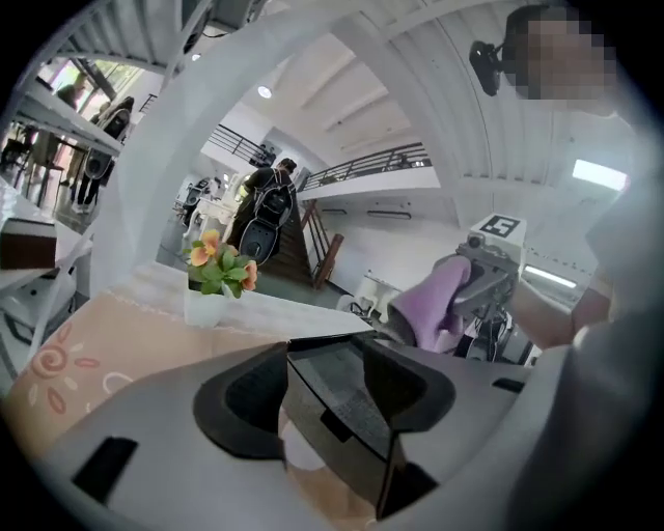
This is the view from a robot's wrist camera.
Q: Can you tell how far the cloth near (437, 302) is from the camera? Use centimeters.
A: About 13.1cm from the camera.
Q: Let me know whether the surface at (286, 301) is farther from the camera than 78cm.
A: no
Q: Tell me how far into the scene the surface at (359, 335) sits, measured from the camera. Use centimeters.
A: About 28.8cm.
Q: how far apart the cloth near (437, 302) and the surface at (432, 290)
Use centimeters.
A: Somewhere around 1.4cm.
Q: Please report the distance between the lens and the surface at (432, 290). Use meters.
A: The camera is 0.131m from the surface at (432, 290).
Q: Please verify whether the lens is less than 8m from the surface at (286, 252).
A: yes
